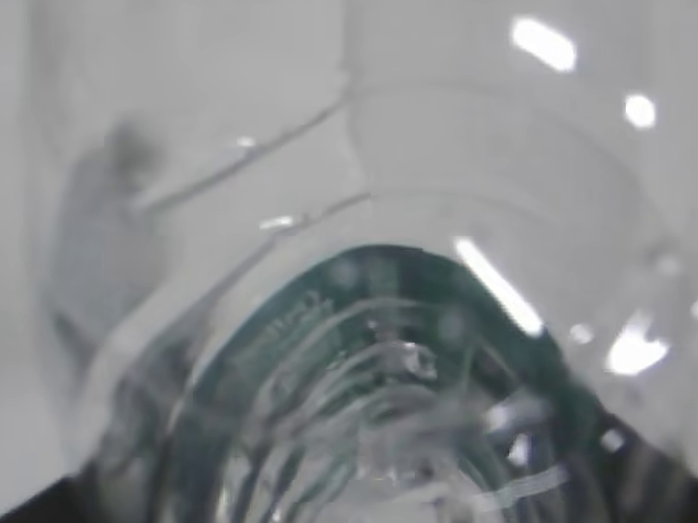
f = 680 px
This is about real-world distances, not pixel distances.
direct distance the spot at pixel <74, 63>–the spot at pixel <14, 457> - 18.7 cm.
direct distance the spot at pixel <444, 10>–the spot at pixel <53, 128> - 20.1 cm.
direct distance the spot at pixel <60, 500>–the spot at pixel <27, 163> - 28.1 cm.
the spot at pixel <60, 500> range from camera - 7.6 cm.
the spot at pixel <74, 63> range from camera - 32.2 cm.
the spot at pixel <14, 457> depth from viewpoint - 33.3 cm.
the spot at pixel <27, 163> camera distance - 32.1 cm.
